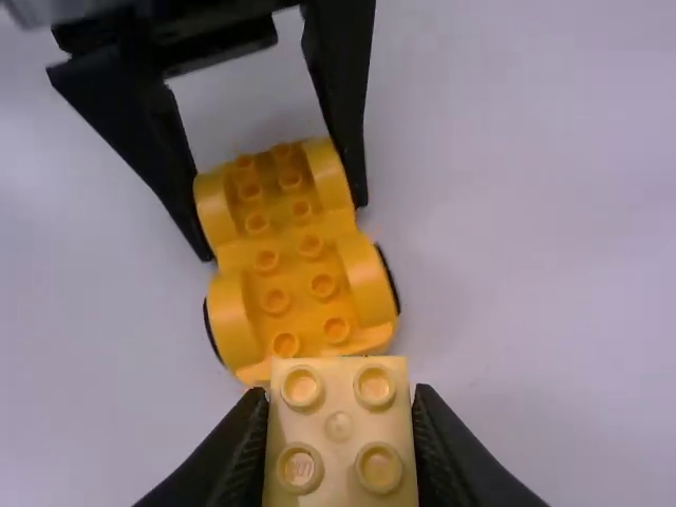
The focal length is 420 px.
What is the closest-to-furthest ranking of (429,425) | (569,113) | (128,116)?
(429,425) < (128,116) < (569,113)

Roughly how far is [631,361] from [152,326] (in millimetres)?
172

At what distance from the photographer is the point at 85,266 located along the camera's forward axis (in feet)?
0.591

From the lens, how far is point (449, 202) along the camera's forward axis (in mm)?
180

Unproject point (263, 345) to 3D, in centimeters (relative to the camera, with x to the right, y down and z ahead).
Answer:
(-2.4, 2.8, 13.2)

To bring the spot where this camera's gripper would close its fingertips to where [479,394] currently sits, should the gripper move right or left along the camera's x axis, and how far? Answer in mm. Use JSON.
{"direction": "right", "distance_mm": 45}

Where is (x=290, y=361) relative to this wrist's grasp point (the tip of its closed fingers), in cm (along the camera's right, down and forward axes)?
(-1.2, -1.0, 0.3)

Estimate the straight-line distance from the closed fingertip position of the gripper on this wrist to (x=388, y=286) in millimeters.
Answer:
47

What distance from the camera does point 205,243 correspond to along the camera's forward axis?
16.0cm

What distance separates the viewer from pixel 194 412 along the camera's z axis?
14.2 cm

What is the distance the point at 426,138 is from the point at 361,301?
0.355 feet

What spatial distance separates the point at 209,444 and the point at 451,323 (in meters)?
0.104

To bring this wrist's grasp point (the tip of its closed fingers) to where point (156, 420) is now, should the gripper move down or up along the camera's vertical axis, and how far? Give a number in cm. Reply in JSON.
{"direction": "down", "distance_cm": 2.1}

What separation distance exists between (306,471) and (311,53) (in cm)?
13.4

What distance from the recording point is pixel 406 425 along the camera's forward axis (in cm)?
9.0

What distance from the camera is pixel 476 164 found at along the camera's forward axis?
191 mm

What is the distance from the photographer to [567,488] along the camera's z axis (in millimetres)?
119

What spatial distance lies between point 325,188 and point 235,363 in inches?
2.73

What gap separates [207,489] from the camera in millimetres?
56

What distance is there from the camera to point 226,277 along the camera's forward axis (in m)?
0.139

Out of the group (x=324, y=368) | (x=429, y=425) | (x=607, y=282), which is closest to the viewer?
(x=429, y=425)

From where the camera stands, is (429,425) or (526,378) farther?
(526,378)

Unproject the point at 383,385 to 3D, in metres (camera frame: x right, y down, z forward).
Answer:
(0.010, 0.029, 0.095)

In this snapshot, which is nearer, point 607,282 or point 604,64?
point 607,282

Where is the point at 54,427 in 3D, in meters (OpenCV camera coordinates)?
(-0.100, 0.059, 0.143)

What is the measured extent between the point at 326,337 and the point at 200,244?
0.065 meters
